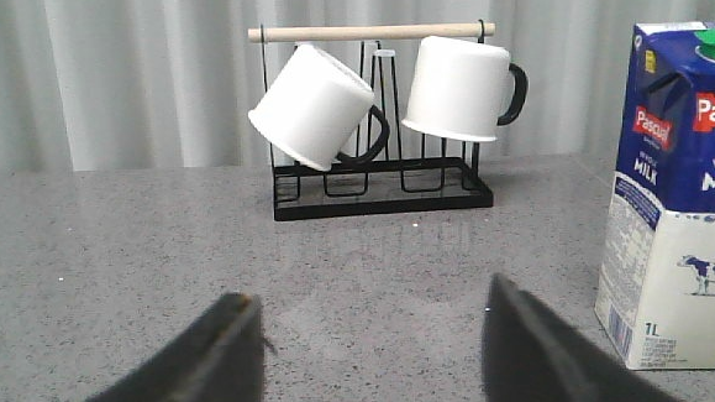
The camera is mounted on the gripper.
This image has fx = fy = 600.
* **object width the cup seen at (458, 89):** 88 millimetres
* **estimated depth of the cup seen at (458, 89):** 553 millimetres
